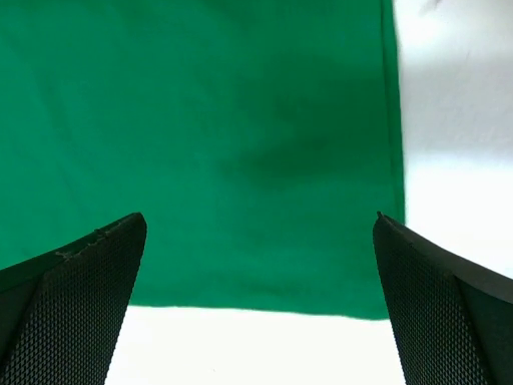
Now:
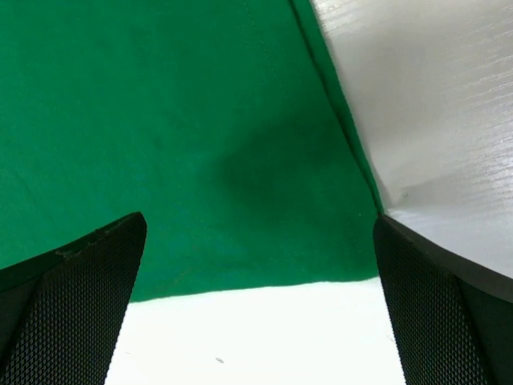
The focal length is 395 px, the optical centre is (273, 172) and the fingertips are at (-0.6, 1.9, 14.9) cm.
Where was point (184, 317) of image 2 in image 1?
[192, 327]
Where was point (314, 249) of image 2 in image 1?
[333, 276]
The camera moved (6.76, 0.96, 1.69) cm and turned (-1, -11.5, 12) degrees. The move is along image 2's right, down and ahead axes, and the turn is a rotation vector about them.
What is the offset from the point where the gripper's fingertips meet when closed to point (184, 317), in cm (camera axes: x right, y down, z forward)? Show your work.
Same point in image 1: (192, 327)
Lens distortion: small
With the camera's turn undone = (192, 327) rotated by (1, 11.5, -12) degrees = (305, 322)
Shift in x = 305 - 184 = 121 px
Pixels from centre = 305 - 273 = 32 px
Depth = (focal length * move right - pixels from centre * move ahead) / shift = (395 * 6.76 - 32 * 1.69) / 121 = (2670.2 - 54.08) / 121 = 2616.12 / 121 = 21.6 cm
Right of the camera = (x - centre x) * depth / focal length = (184 - 273) * 21.6 / 395 = -4.9 cm
Down from the camera = (y - centre y) * depth / focal length = (317 - 172) * 21.6 / 395 = 7.9 cm
Offset = (right, down, depth) - fingertips = (-4.9, 7.9, 21.6) - (-0.6, 1.9, 14.9) = (-4.3, 6.0, 6.7) cm
If I closed now, would that point be between the fingertips? no
